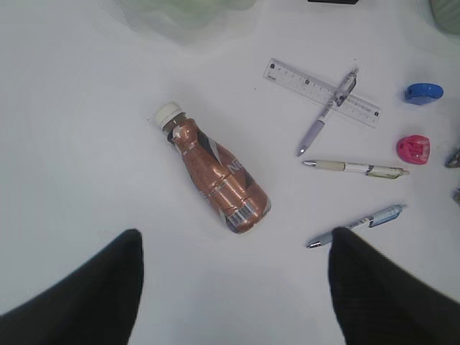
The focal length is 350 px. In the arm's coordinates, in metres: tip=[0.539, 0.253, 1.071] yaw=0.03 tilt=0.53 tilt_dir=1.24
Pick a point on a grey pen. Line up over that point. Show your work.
Grey pen: pixel (347, 85)
Where the gripper would land: (181, 217)
Offset right in the image: about 0.214 m
Offset up in the image: about 0.175 m
Image right, in the arm's axes = (cos(yaw), sin(yaw)) = (cos(0.03), sin(0.03)) = (1.000, 0.030)
Image up, in the arm's axes = (-sin(yaw), cos(yaw)) = (-0.030, 1.000)
Move = offset right * image right + offset up * image up = 0.214 * (1.000, 0.030) + 0.175 * (-0.030, 1.000) = (0.209, 0.181) m
Target = tip + move = (0.539, 0.253) + (0.209, 0.181) = (0.748, 0.434) m
Length of the move = sqrt(0.209^2 + 0.181^2) = 0.276 m
Lined up to begin with (within 0.02 m)? 0.276 >= 0.02, so no
